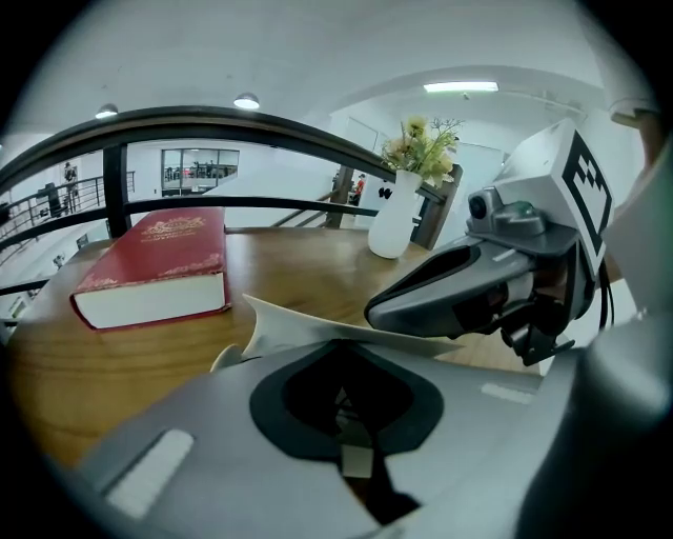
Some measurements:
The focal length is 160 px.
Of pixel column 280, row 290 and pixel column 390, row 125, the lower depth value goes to pixel column 280, row 290.
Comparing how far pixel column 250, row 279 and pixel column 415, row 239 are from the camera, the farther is pixel column 415, row 239.
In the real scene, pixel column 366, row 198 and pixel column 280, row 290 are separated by 401.7 centimetres, point to point.
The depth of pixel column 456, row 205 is 238.4 centimetres.
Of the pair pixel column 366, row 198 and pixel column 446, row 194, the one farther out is pixel column 366, row 198.
